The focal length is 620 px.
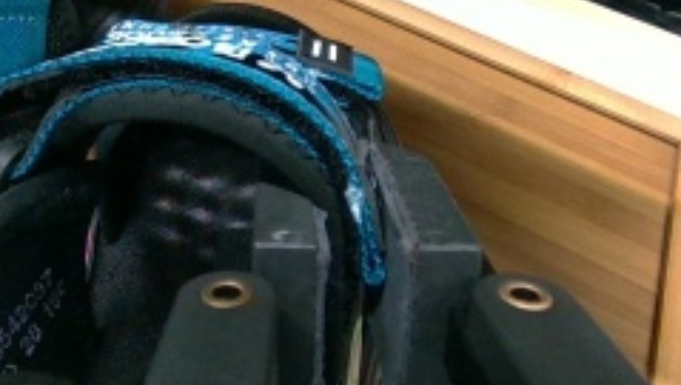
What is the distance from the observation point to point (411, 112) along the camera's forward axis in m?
0.28

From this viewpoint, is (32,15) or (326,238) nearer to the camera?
(326,238)

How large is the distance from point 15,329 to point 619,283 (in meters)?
0.21

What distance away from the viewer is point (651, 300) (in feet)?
0.78

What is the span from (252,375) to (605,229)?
0.23m

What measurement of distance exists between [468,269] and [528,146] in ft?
0.73

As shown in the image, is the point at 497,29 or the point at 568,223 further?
the point at 497,29

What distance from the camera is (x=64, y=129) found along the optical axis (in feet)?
0.28

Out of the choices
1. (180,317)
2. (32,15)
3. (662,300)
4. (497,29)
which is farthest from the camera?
(497,29)

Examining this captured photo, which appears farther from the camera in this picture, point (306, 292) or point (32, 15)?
point (32, 15)

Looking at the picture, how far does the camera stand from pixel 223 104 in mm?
80

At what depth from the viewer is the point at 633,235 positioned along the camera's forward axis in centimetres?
25.9

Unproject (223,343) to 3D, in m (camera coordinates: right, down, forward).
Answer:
(-0.012, 0.015, 0.061)

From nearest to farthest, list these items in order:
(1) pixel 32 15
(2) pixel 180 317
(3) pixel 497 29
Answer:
1. (2) pixel 180 317
2. (1) pixel 32 15
3. (3) pixel 497 29

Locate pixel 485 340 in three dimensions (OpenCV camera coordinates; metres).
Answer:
(0.015, 0.015, 0.066)

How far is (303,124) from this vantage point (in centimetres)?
8.6

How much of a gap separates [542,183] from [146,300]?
201 mm

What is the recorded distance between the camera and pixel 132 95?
0.08 meters

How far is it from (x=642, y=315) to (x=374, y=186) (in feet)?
0.58

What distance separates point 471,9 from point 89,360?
0.34m

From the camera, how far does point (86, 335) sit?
0.335 ft

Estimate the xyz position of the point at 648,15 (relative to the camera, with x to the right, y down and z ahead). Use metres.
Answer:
(1.030, -0.599, 2.159)

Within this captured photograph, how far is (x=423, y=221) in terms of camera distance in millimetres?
79
